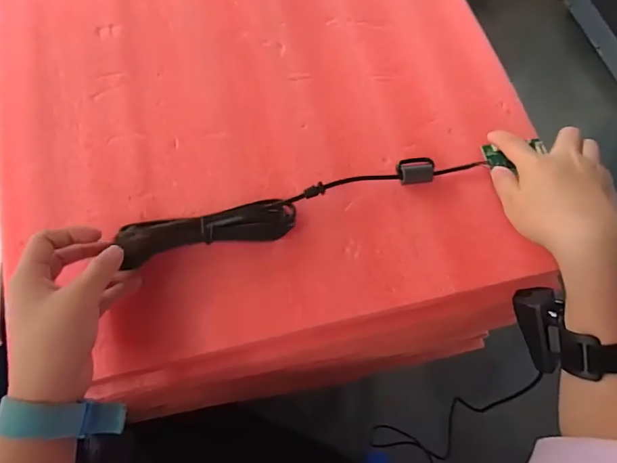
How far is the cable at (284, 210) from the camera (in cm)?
39.5
